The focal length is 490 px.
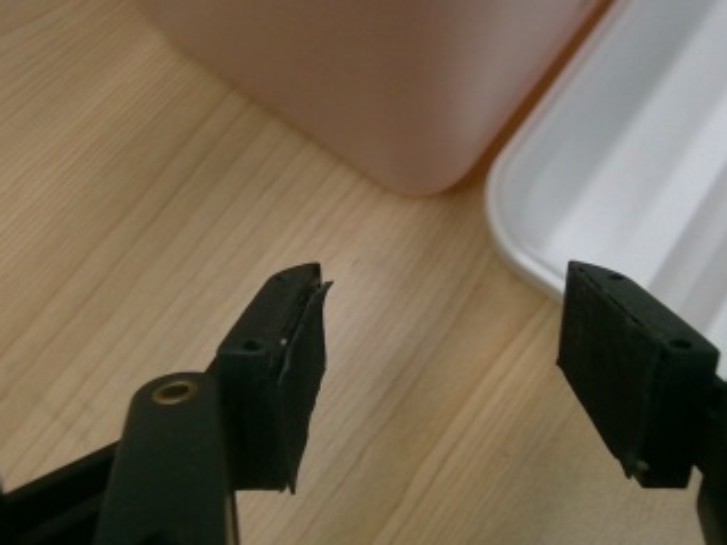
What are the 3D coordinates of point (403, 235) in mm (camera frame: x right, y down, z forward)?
(15, -14, 179)

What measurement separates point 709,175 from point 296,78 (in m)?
0.15

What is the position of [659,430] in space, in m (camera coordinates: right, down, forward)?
(0.044, 0.024, 0.071)

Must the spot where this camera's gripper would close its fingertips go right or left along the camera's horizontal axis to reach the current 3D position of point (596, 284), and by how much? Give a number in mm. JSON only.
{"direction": "right", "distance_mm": 25}

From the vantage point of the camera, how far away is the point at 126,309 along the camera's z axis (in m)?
0.18

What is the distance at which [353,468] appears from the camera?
0.530ft

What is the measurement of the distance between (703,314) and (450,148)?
105mm

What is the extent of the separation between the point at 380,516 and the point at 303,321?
0.334ft

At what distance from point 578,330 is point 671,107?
0.455ft

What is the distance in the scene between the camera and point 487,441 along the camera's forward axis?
160 mm

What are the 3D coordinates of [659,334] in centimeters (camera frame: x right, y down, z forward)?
(4.4, 0.9, 7.0)

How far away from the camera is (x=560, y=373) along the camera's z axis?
0.16m

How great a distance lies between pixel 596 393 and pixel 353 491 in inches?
3.92

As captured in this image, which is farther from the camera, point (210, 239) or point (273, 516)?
point (210, 239)

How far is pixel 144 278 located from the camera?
0.18 meters

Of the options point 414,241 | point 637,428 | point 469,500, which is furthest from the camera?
point 414,241

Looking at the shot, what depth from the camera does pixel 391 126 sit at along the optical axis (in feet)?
0.48

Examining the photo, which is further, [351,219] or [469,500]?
[351,219]

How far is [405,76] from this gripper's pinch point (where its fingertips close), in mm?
58

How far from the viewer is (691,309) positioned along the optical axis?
163 mm

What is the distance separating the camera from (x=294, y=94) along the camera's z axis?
16.8cm

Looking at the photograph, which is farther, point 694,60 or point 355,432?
point 694,60

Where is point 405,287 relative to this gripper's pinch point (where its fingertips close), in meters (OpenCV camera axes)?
(-0.002, -0.002, 0.062)

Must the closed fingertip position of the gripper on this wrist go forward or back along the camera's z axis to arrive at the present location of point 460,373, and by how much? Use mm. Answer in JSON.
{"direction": "forward", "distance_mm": 53}

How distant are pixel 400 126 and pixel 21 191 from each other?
5.98 inches

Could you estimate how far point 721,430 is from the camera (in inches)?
2.55

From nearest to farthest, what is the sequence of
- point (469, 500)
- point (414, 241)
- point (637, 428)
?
point (637, 428) → point (469, 500) → point (414, 241)
